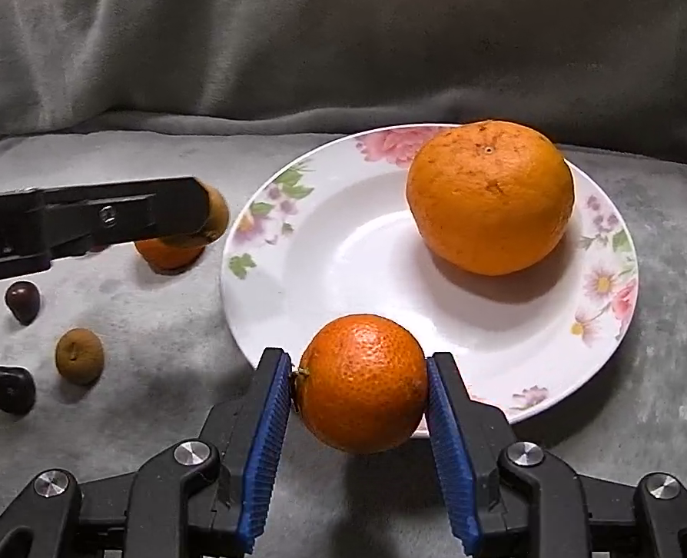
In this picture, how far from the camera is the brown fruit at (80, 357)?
197 millimeters

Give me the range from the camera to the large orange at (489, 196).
174 millimeters

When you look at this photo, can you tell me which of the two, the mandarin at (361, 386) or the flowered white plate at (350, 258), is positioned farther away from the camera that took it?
The flowered white plate

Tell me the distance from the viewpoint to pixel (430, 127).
253 millimeters

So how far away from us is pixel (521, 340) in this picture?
184 millimeters

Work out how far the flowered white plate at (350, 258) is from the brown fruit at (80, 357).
141 millimeters

